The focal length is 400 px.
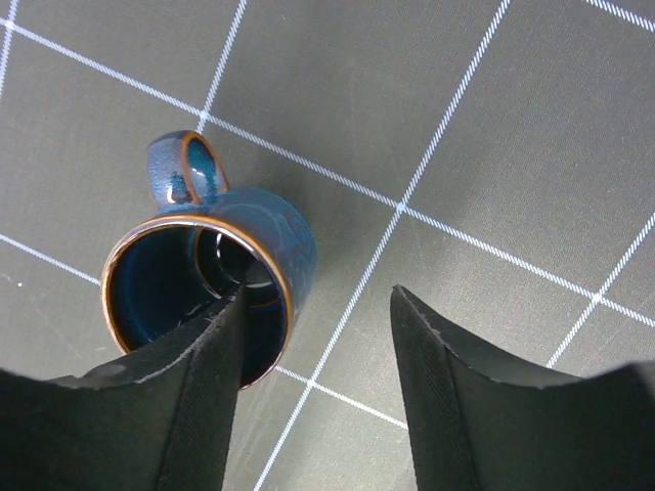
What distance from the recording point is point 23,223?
8.73 inches

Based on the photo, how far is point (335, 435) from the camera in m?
0.23

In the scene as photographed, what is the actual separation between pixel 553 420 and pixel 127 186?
0.21 m

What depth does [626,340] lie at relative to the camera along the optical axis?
19.5cm

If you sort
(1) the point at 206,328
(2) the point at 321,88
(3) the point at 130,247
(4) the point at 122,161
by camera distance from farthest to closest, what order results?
(4) the point at 122,161
(2) the point at 321,88
(3) the point at 130,247
(1) the point at 206,328

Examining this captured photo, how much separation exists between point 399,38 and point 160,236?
13.1cm

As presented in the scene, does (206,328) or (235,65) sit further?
(235,65)

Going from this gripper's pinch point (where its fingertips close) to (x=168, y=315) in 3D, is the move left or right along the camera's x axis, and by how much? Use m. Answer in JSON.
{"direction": "left", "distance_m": 0.059}

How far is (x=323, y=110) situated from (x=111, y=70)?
107 mm

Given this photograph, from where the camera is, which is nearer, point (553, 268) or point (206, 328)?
point (206, 328)

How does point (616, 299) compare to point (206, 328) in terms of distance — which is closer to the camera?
point (206, 328)

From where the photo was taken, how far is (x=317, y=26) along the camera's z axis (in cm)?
17.8

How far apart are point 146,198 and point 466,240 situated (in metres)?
0.16

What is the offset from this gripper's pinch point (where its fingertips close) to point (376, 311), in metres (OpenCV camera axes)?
(0.028, 0.015, 0.058)

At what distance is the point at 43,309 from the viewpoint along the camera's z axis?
0.23 metres

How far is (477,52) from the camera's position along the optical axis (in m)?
0.17

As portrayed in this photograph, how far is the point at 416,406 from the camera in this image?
11.1cm

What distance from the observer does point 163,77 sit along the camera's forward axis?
0.631ft

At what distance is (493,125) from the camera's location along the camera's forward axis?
179mm

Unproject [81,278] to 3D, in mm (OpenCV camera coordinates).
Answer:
(-140, 18, 225)

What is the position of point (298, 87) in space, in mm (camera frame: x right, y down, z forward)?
(-14, -74, 186)

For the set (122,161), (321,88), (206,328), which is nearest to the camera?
(206,328)

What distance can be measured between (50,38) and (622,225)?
0.29 meters

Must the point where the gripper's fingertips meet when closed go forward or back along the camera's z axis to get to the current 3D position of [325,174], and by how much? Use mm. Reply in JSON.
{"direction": "forward", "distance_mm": 45}

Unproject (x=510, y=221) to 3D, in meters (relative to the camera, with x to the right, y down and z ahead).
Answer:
(0.086, -0.012, 0.188)

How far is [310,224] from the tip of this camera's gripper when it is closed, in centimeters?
6.0

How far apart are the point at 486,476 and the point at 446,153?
144mm
